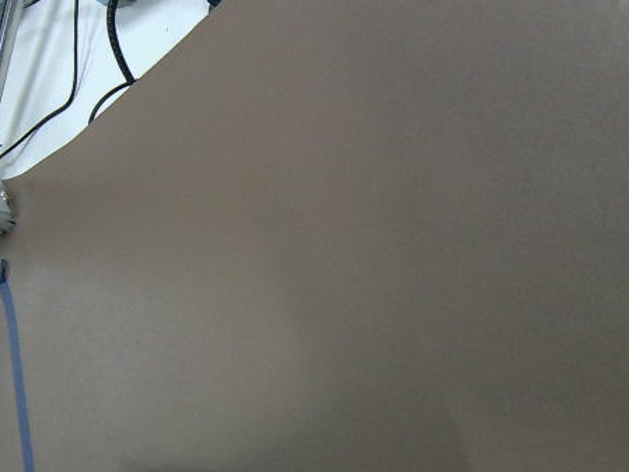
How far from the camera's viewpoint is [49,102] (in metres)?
0.66

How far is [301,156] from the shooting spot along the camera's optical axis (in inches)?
12.25

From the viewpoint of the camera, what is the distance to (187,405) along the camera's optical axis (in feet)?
1.06

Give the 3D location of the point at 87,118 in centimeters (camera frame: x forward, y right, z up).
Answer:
(61.7, -21.2, 11.0)

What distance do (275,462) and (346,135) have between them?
151 mm

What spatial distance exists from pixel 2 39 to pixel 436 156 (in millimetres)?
548

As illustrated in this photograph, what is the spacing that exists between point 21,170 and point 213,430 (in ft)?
1.53

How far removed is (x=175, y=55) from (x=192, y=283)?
13.7cm

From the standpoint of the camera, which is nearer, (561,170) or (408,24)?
(561,170)

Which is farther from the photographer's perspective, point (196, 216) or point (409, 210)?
point (196, 216)

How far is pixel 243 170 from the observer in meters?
0.33

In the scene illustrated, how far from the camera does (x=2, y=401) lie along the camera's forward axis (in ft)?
1.39

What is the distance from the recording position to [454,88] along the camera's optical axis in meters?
0.27

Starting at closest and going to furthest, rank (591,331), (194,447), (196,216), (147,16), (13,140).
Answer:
(591,331) < (194,447) < (196,216) < (147,16) < (13,140)

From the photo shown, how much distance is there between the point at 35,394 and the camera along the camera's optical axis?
40.2 centimetres

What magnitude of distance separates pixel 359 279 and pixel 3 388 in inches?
10.91

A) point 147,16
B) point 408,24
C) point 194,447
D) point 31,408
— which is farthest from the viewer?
point 147,16

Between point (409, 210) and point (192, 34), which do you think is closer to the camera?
point (409, 210)

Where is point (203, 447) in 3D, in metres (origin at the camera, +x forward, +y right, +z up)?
(0.312, -0.054, -0.103)

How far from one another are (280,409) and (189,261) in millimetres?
98

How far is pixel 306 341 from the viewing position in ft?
0.95

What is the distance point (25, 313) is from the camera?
1.390ft

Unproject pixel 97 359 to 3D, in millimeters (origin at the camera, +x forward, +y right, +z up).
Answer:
(373, -125, -71)
